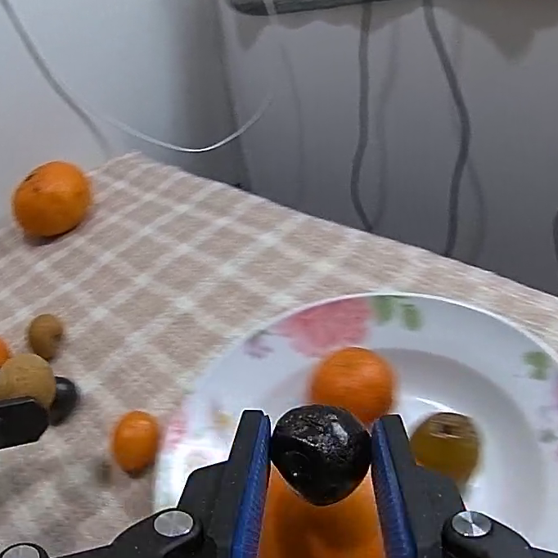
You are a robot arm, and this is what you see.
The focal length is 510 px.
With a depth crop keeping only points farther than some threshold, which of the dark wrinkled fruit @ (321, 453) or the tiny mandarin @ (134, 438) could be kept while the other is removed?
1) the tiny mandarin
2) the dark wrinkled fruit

1

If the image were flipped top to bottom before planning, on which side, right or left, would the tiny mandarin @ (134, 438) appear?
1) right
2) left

2

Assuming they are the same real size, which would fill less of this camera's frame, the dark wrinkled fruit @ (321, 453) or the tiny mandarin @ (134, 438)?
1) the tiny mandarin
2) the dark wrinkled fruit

1

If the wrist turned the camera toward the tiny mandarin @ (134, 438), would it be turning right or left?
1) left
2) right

1

